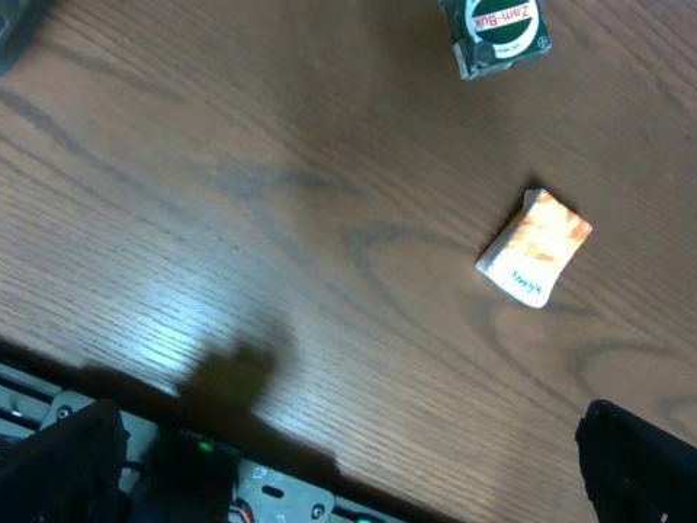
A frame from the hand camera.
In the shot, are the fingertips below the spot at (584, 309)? yes
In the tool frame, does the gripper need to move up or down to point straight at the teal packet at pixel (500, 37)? up
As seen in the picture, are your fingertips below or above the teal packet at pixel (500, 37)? below
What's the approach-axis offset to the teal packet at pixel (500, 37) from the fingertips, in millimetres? 288 millimetres
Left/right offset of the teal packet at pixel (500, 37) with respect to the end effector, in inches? 4.2 inches to the right
